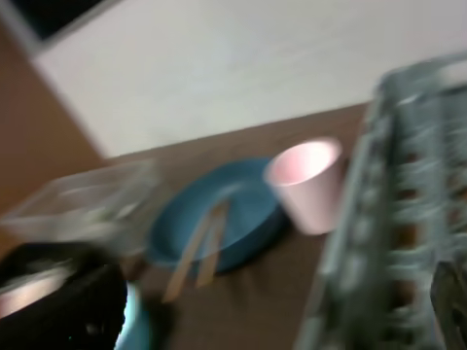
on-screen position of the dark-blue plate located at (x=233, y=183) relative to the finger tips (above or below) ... Above
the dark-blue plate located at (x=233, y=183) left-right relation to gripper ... Left
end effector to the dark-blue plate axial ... 0.375 meters
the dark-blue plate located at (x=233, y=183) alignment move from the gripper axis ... Left: 0.065 meters, down: 0.150 meters
